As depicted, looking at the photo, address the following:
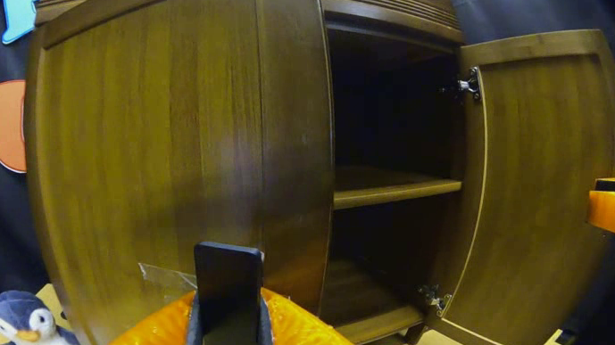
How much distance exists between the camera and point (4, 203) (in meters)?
0.412

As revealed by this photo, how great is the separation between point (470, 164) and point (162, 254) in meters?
0.373

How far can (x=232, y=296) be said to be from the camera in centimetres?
11.2

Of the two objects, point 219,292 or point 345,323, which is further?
point 345,323

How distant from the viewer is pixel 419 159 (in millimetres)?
450

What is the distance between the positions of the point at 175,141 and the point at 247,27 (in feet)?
0.268

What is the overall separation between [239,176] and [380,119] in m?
0.463

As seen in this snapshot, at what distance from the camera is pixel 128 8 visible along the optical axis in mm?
130

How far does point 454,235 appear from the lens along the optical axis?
0.377 metres

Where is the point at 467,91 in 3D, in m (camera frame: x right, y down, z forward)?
(0.223, -0.117, 0.329)

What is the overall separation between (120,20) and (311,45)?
0.129 metres

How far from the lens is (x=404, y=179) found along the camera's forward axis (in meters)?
0.390

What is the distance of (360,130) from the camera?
614mm

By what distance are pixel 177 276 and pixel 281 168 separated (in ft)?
0.338

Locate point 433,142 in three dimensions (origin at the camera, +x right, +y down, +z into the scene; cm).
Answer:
(20.0, -5.1, 41.6)

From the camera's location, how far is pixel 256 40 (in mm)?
130

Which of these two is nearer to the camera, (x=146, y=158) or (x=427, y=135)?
(x=146, y=158)

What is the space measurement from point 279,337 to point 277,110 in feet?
0.371

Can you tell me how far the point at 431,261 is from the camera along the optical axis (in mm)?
426

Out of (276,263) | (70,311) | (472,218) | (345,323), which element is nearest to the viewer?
(276,263)

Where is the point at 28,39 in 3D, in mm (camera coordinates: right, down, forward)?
(-684, -406, 387)

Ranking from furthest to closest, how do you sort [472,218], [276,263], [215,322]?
[472,218] > [276,263] > [215,322]

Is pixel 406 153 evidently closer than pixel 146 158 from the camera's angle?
No
